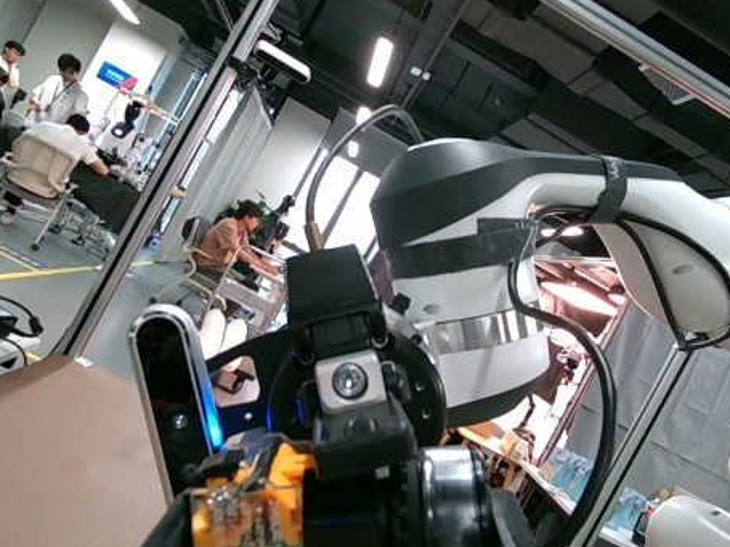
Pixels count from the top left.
**What's the z-distance of the spot at pixel column 361, row 443 from the camera, in cm?**
15.1

**Tell me the distance between the camera and the spot at pixel column 698, row 340. Report lengths in cm.**
50.6

**If I'm looking through this camera, how far away is the spot at pixel column 201, row 430, in cm?**
20.9

**Range to the spot at pixel column 344, row 443, in cm?**
15.1

**Which is farther away in this picture, the spot at pixel column 681, row 68 or the spot at pixel column 466, row 538?**
spot at pixel column 681, row 68

**The spot at pixel column 279, row 544 is how far from the camera, in cm?**
14.1

**The spot at pixel column 361, row 443 to the spot at pixel column 681, row 68, how far, in cm?**
141.2

